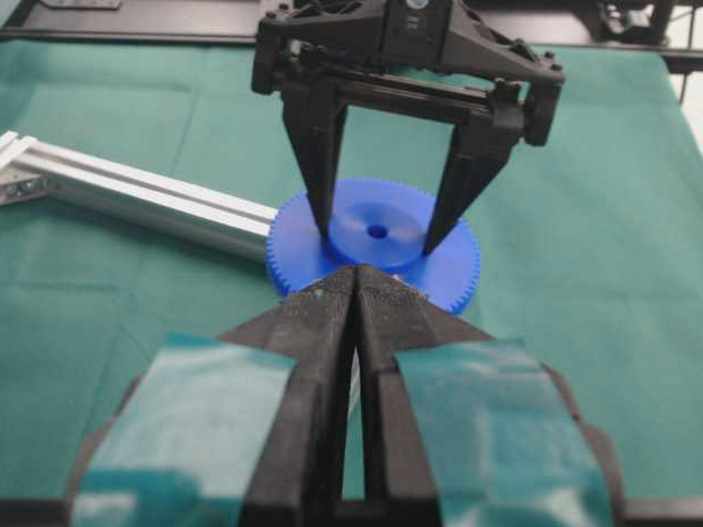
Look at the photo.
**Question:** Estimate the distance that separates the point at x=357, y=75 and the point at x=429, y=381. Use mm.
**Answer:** about 235mm

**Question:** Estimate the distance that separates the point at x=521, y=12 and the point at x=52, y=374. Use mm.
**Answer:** about 592mm

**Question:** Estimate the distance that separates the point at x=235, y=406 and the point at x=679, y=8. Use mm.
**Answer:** about 823mm

